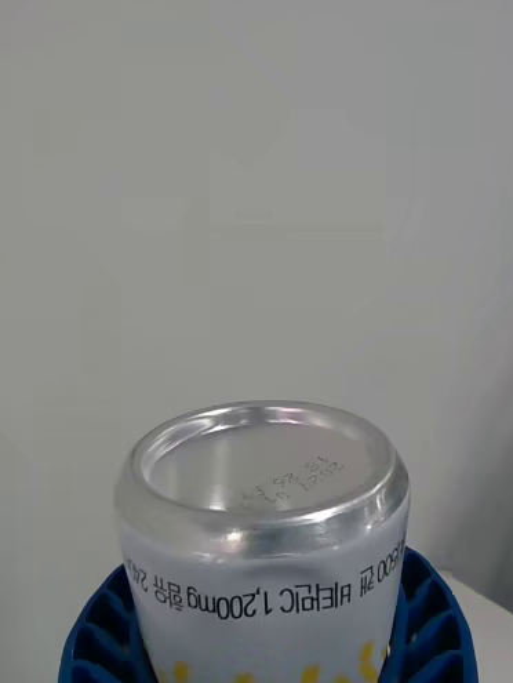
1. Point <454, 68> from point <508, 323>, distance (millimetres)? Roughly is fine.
about 347 mm
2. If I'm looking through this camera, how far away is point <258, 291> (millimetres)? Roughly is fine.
about 351 mm
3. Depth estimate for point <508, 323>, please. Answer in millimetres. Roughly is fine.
about 660 mm
